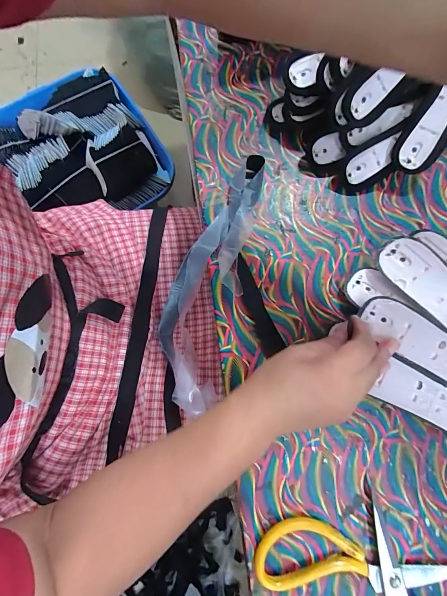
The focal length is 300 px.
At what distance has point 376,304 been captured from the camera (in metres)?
0.316

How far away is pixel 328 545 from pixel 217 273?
289 mm

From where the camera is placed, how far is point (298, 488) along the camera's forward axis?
1.006 feet

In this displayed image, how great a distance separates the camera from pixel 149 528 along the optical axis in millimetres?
246

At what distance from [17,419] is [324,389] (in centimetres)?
23.8

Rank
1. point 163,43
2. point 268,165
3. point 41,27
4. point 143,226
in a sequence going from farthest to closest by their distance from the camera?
point 41,27 > point 163,43 > point 143,226 > point 268,165

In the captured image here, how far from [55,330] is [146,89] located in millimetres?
1262

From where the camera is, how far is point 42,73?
4.237 feet

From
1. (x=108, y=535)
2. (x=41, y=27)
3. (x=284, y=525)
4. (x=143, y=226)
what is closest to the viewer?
(x=108, y=535)

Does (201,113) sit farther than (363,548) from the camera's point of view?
Yes

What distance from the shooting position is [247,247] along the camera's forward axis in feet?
1.161

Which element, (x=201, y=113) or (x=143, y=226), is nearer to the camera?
(x=201, y=113)

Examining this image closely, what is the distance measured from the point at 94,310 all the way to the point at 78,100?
40.39 inches

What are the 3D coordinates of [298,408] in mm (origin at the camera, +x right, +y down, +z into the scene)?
(62, 92, 258)

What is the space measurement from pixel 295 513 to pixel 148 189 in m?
0.931

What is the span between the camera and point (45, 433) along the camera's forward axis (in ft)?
1.077

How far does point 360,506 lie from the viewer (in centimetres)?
30.7

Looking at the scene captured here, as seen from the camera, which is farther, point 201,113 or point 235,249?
point 201,113

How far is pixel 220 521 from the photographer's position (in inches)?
35.49

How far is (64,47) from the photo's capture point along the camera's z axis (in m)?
1.242

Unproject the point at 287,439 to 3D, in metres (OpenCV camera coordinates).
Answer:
(0.064, 0.143, 0.315)

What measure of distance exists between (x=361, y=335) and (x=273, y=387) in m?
0.090

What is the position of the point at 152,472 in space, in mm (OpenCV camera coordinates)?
(-64, 154, 268)
